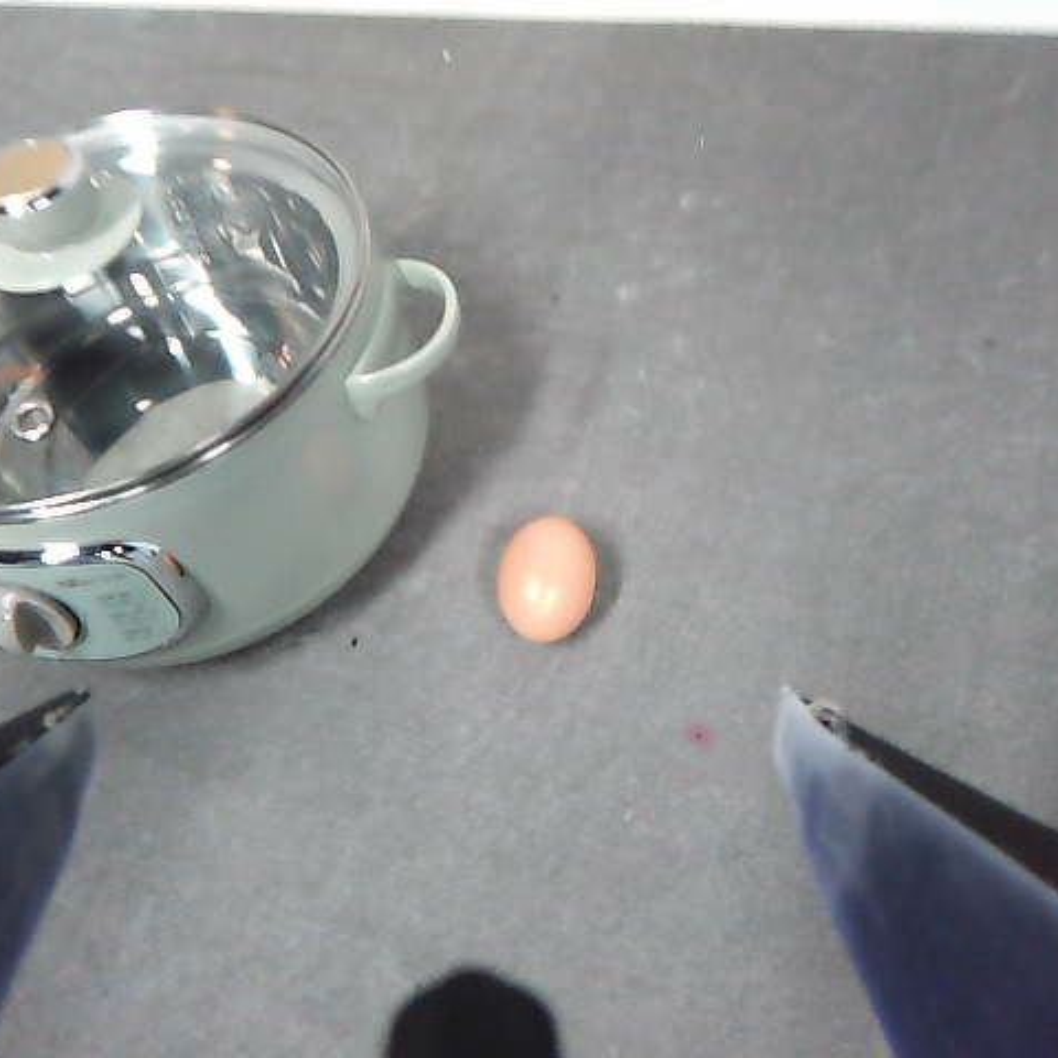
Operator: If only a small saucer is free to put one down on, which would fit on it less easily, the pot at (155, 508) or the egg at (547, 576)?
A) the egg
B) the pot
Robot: B) the pot
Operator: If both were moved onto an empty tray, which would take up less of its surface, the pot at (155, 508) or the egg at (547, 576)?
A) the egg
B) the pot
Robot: A) the egg
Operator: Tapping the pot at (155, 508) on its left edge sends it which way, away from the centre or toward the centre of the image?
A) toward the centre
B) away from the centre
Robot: A) toward the centre
